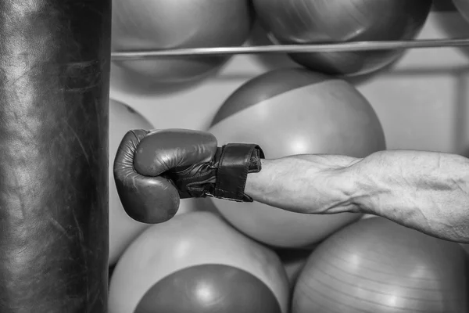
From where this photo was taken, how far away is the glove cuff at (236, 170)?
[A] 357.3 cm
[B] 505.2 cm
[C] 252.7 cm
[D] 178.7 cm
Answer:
D
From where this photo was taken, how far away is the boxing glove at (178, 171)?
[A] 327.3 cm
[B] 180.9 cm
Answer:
B
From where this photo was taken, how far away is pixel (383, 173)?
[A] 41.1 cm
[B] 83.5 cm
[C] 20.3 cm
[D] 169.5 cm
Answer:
D
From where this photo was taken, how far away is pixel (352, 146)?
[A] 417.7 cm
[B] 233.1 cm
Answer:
B
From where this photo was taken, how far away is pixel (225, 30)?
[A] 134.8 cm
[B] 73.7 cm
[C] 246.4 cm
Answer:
C
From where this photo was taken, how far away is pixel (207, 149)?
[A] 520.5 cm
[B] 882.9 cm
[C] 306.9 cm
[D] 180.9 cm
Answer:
D
